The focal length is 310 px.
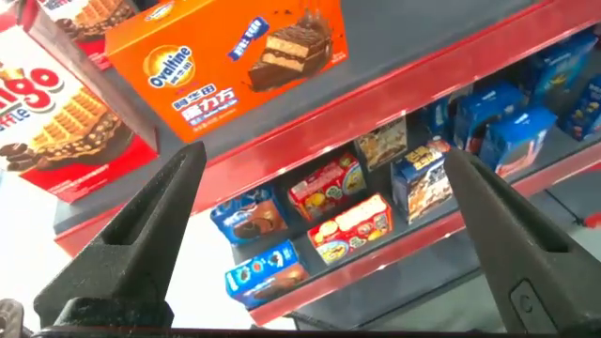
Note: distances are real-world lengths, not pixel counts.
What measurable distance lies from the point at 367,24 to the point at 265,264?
0.426m

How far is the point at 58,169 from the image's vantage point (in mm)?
257

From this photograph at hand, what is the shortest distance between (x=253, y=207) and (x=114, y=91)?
0.389m

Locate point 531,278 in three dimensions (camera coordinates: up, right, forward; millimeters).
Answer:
(-27, 58, 77)

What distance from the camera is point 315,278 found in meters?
0.582

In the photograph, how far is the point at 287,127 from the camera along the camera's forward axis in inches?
10.42

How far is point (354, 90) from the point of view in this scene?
0.265 meters

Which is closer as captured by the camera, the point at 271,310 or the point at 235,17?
the point at 235,17

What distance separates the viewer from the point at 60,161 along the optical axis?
0.253m

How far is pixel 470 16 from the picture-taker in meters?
0.274

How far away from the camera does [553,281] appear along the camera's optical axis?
70 mm

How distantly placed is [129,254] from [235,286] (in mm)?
526

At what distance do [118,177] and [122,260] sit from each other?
0.248m

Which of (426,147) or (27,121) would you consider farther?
(426,147)

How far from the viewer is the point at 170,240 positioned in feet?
0.312

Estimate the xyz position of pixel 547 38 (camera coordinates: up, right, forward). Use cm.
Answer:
(12.0, 22.2, 27.3)

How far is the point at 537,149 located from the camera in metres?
0.533

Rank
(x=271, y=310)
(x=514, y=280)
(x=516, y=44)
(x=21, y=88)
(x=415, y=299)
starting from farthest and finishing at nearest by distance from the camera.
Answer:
(x=415, y=299)
(x=271, y=310)
(x=516, y=44)
(x=21, y=88)
(x=514, y=280)

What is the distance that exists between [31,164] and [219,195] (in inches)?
5.92

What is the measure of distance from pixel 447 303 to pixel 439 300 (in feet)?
0.078

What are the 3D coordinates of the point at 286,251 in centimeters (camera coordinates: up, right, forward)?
(-14.3, -2.5, 55.2)

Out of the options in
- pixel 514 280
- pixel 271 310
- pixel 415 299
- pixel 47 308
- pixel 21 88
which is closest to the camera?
pixel 47 308

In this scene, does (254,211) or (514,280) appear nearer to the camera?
(514,280)
